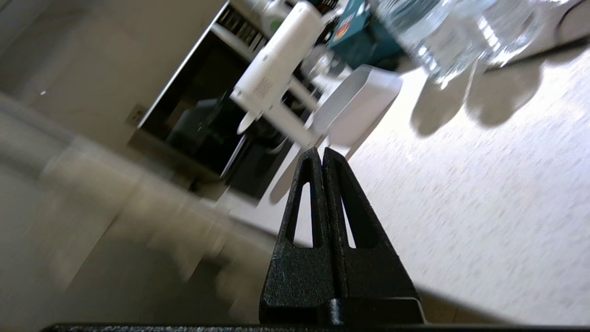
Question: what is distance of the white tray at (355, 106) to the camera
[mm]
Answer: 500 millimetres

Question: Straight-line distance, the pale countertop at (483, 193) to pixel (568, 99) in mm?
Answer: 119 millimetres

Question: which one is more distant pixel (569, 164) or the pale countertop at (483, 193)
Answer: the pale countertop at (483, 193)

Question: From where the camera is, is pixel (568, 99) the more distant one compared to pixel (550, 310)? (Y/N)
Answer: Y

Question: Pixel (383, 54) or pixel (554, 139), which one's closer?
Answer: pixel (554, 139)

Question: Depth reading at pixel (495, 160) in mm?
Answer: 308 millimetres

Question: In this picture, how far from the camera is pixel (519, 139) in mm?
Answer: 300 millimetres

